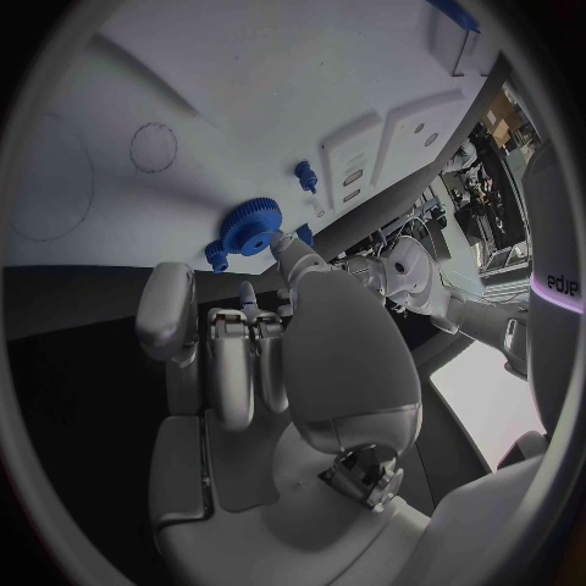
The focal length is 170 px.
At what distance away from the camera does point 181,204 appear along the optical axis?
0.282ft

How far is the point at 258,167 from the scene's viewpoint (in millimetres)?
98

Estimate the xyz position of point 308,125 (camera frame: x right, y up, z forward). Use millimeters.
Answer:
(12, 84, 83)

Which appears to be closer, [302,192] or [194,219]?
[194,219]

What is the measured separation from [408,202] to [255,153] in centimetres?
54.6

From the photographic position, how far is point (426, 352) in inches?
83.27

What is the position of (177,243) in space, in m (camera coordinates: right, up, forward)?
(-0.091, 0.031, 0.112)

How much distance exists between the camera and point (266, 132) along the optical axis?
7.5 centimetres

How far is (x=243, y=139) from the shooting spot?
0.072 m

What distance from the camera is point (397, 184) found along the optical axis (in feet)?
0.843

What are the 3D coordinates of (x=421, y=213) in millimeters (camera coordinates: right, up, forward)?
(1113, 532, 1053)

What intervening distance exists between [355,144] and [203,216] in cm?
12.8

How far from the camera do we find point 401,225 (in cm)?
112.2

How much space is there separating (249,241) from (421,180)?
425 millimetres

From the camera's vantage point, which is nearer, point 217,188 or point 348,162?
point 217,188

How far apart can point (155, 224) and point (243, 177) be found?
0.065 metres

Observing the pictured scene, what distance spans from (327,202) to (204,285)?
19.6 cm

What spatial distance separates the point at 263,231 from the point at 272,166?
0.047 m

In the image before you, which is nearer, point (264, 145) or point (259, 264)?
point (264, 145)

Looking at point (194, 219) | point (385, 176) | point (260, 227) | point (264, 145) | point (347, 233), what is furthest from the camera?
point (347, 233)

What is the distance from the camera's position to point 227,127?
61 millimetres

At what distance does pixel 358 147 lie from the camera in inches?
4.31

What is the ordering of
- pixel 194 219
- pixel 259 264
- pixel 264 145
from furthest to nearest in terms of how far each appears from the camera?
pixel 259 264
pixel 194 219
pixel 264 145
